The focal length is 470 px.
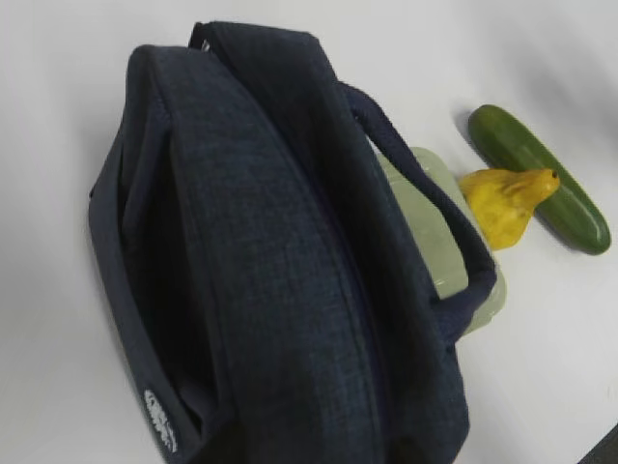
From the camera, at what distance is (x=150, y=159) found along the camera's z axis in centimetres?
20.3

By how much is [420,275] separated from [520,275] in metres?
0.300

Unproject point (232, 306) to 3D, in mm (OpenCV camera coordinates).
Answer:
(-26, 30, 159)

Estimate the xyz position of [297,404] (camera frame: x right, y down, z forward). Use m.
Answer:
(-0.004, 0.061, 0.155)

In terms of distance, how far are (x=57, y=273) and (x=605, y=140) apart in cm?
57.1

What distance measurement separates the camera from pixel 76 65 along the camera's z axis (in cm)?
39.0

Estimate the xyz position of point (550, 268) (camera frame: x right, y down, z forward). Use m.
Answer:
(0.234, 0.050, 0.464)

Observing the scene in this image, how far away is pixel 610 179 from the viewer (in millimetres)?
530

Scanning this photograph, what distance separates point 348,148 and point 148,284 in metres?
0.121

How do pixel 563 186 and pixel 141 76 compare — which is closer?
pixel 141 76

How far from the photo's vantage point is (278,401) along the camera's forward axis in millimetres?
155

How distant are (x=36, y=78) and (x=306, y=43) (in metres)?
0.254

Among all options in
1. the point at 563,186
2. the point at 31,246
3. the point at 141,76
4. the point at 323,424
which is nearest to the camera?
the point at 323,424

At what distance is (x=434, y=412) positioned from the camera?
181 millimetres

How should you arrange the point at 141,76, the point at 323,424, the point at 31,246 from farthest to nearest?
the point at 31,246, the point at 141,76, the point at 323,424

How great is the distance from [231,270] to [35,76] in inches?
12.28

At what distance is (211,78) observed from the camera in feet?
0.686

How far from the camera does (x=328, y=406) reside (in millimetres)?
157

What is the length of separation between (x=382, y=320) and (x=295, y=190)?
0.061 m

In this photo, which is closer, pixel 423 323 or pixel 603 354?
pixel 423 323

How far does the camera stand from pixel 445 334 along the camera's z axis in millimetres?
191

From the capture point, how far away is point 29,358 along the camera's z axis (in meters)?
0.312

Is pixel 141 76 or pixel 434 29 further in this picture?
pixel 434 29
